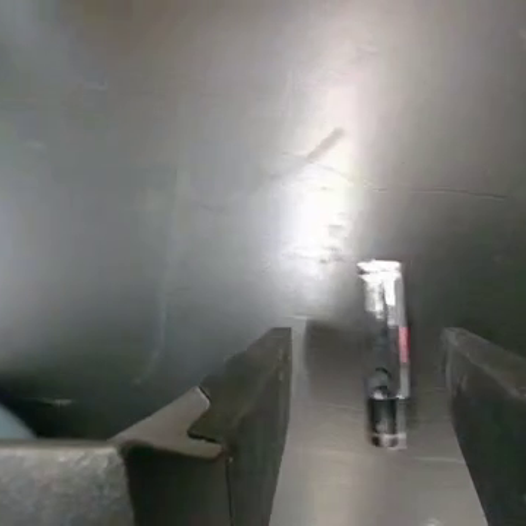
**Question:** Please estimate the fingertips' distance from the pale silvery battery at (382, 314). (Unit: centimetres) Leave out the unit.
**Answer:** 1.7

